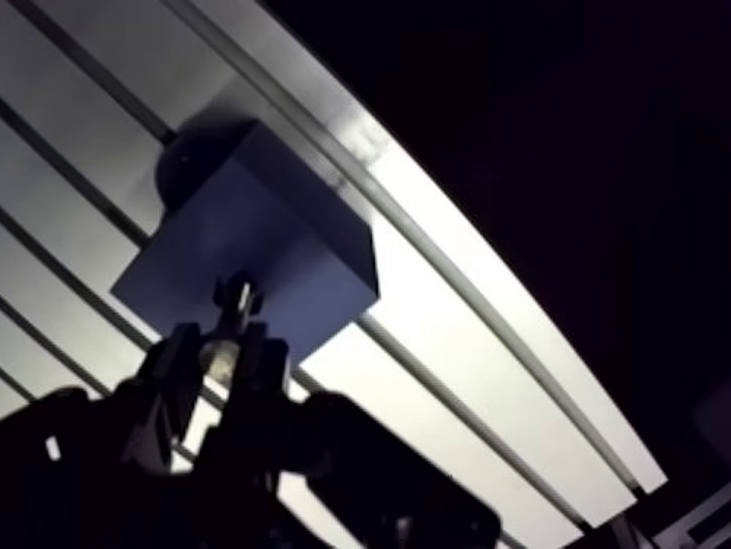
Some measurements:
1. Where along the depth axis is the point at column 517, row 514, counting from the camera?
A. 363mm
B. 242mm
A
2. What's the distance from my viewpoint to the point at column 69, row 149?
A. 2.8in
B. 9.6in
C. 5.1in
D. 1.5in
B
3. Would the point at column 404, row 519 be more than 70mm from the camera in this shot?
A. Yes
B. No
A
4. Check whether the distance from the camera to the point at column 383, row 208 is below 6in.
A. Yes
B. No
B
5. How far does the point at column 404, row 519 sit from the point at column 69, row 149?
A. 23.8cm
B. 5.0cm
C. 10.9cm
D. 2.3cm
A
